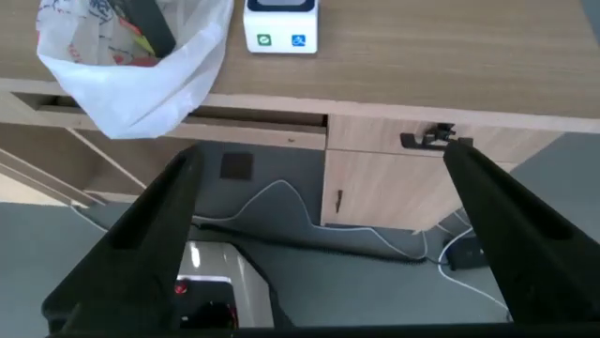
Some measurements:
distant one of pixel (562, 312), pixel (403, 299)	Pixel (403, 299).
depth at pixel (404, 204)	0.796 meters.
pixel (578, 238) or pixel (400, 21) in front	Pixel (578, 238).
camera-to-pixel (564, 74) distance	0.411 meters.
